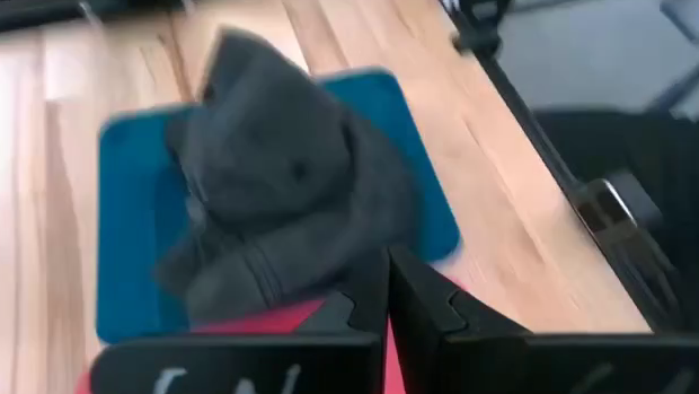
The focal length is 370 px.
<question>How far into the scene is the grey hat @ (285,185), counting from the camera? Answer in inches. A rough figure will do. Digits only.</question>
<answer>9</answer>
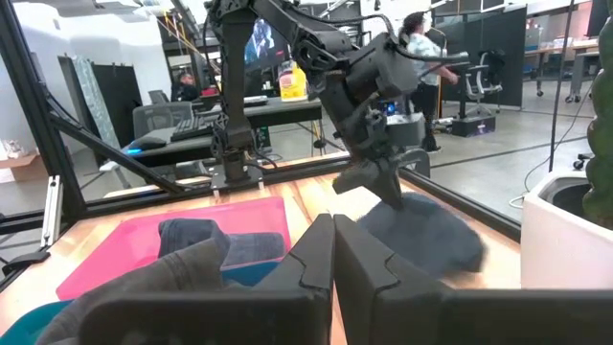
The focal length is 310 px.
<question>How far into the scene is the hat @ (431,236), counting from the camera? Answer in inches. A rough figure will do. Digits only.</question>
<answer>16</answer>
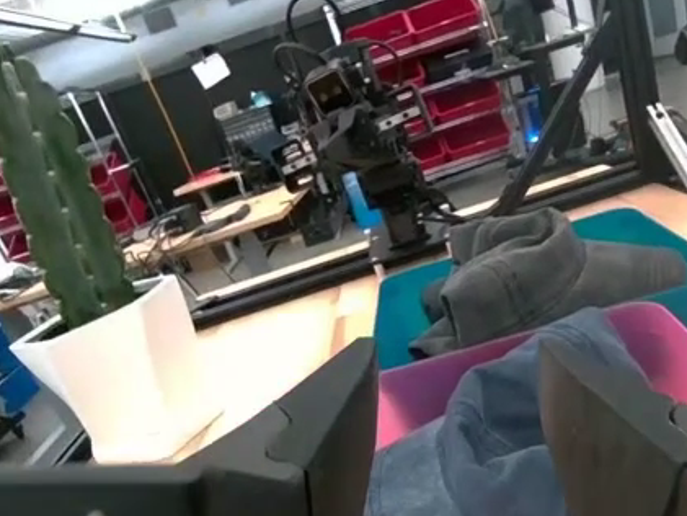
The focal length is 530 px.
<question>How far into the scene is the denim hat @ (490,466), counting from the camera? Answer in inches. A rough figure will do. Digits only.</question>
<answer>9</answer>
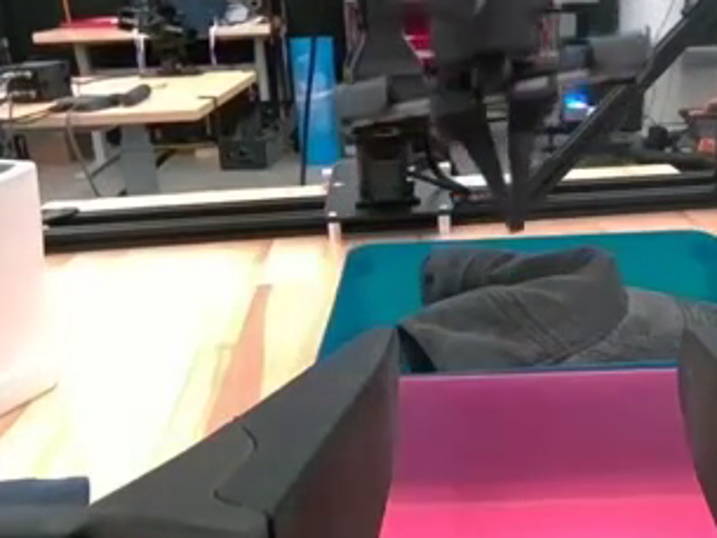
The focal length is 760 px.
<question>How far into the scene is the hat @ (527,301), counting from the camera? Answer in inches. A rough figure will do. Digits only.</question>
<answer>14</answer>
